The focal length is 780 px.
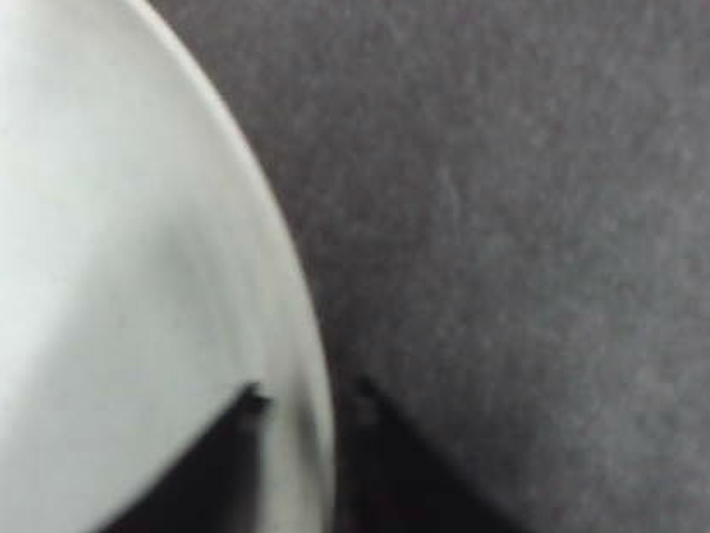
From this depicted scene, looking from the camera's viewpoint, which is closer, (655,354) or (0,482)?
(655,354)

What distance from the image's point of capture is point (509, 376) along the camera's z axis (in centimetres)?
12.7

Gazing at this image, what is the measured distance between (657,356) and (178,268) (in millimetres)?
78

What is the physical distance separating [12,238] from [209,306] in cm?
4.1

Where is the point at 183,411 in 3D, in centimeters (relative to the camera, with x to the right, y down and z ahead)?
(-3.0, 2.5, 13.5)

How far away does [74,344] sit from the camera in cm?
14.0

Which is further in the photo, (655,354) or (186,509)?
(655,354)

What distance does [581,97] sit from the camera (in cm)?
12.0

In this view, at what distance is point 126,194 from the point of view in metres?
0.135

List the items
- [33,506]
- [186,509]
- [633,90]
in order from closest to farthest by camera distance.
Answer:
[186,509] → [633,90] → [33,506]

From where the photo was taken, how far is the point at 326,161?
13.0cm

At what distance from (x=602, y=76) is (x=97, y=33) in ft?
0.276

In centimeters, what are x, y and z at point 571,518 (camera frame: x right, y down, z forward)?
(3.3, 3.9, 12.6)

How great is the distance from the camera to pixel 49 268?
140 millimetres

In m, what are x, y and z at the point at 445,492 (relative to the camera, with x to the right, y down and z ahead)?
(0.010, 0.025, 0.091)

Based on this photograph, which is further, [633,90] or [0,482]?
[0,482]

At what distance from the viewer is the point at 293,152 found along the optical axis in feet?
0.430

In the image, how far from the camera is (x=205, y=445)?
0.331 feet

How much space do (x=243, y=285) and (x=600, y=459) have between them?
62 mm

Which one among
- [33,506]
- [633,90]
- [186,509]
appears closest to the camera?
[186,509]

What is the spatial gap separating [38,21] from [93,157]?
0.087ft

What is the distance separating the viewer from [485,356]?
0.417 feet

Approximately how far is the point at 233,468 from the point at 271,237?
4.6 cm
